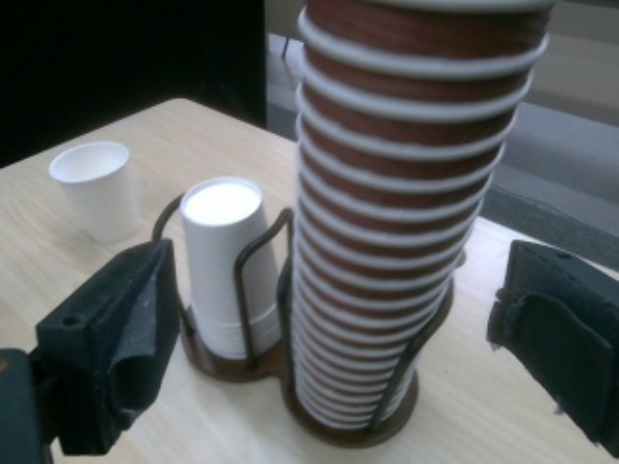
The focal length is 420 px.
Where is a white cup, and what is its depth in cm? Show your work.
Position in the image: (107, 182)
Edge pixels: (86, 143), (100, 241)
Span in pixels = √((100 − 86)² + (241 − 143)²) = 99 px
Real span ≈ 10.7 cm
Depth = focal length × real span / span in pixels = 420 × 10.7 / 99 = 45.4 cm
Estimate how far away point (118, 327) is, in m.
0.072
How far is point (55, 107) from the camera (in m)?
0.982
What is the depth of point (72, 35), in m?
0.967
